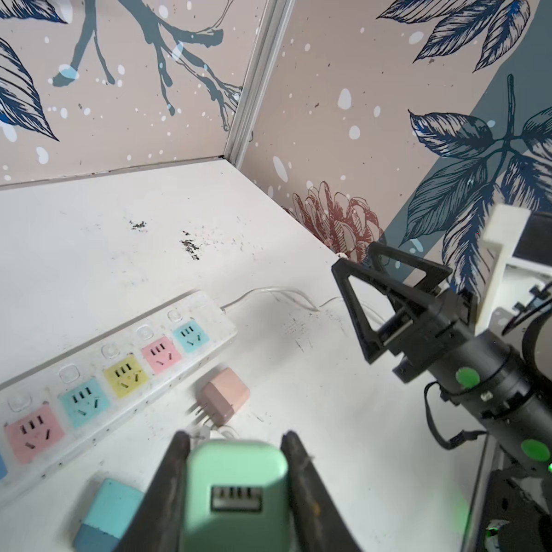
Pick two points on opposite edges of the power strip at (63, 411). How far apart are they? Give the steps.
True size ~ 8.2 cm
Opposite edges: (37, 372), (88, 447)
Apparent size = sqrt((88 - 37)**2 + (447 - 372)**2) = 91 px
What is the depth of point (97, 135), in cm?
57.6
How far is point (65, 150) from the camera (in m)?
0.552
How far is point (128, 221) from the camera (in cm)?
51.7
